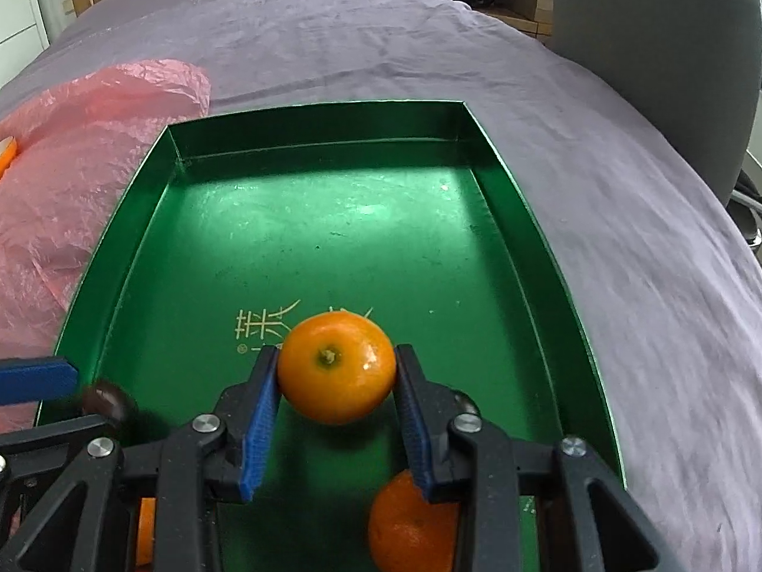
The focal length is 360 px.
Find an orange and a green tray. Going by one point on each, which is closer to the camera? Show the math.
Orange: at (338, 358), depth ≈ 9.6 cm
Green tray: at (253, 223), depth ≈ 20.3 cm
Depths: 9.6 < 20.3
Closer to the camera: orange
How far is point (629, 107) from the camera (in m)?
0.282
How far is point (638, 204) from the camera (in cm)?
18.2
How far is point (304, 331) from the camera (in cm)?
10.5
